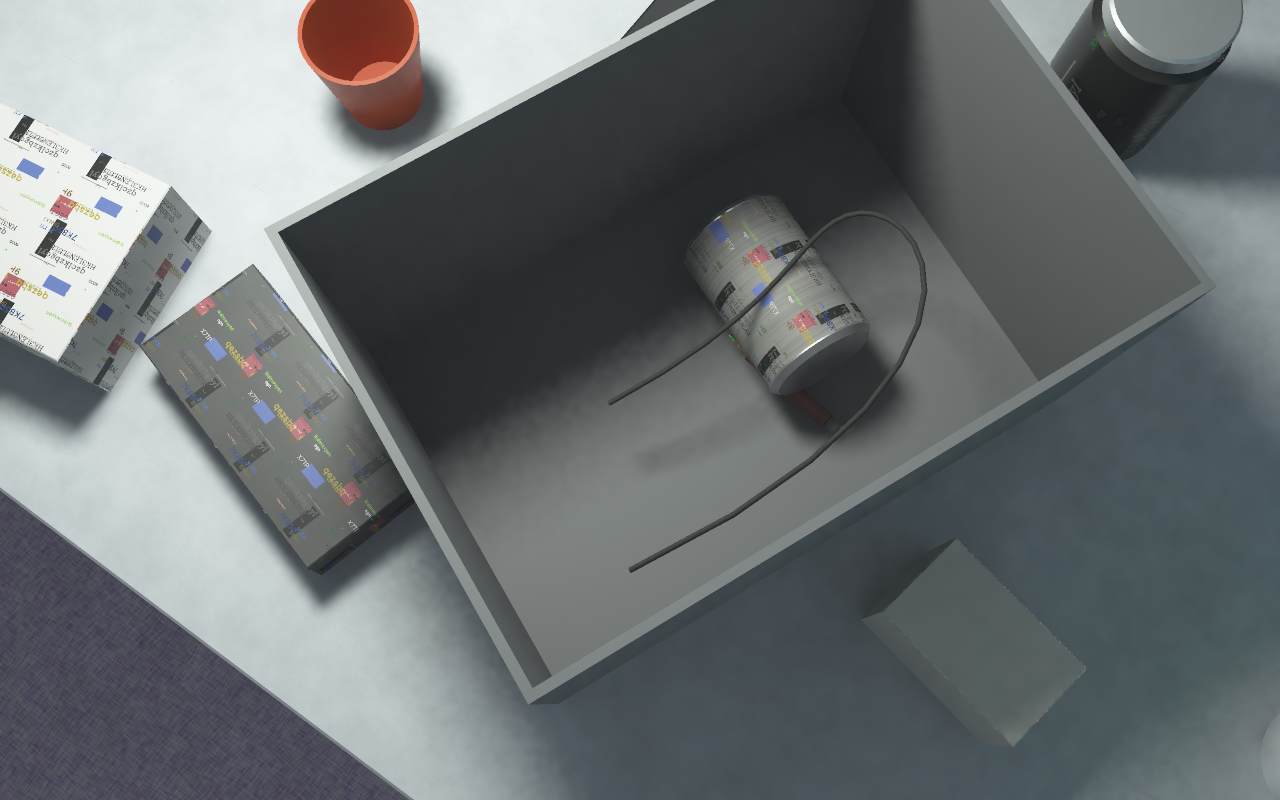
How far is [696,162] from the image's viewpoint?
2.598 feet

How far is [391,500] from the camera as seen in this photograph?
2.387 ft

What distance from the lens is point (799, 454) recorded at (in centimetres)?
77.2

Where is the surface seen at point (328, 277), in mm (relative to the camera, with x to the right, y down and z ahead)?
(-170, -67, 648)

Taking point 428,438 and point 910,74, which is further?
point 428,438

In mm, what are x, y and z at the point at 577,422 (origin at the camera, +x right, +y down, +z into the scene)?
(-41, 15, 776)

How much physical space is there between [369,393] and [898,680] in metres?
0.38

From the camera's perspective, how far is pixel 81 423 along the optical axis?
2.548 ft

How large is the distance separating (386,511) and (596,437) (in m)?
0.14

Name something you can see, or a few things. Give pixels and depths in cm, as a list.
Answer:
- box (281, 419): 74.0 cm

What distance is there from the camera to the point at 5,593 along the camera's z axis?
1.62 m

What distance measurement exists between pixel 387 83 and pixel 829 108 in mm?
303

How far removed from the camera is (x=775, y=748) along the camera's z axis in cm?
72.9

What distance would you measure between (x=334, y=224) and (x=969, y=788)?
497mm

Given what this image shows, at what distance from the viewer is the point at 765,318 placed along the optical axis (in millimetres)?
718

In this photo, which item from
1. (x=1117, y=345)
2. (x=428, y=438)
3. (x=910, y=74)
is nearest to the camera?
(x=1117, y=345)

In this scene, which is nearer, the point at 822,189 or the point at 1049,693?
the point at 1049,693

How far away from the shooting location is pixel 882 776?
2.381ft
